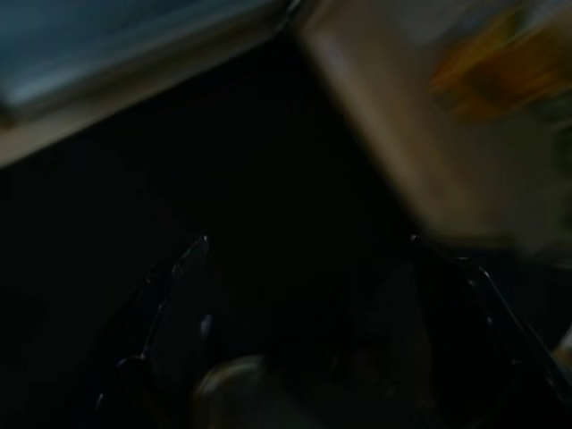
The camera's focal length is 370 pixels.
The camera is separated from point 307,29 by 22 inches.
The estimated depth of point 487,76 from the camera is 13 inches.
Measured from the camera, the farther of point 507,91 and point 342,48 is point 342,48.
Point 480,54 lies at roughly 13 inches from the camera.
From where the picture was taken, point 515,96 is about 13 inches away.
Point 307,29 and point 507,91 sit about 13 inches from each other.
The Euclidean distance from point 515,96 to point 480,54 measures 2 inches.
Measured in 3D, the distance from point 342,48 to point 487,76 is 11 inches.
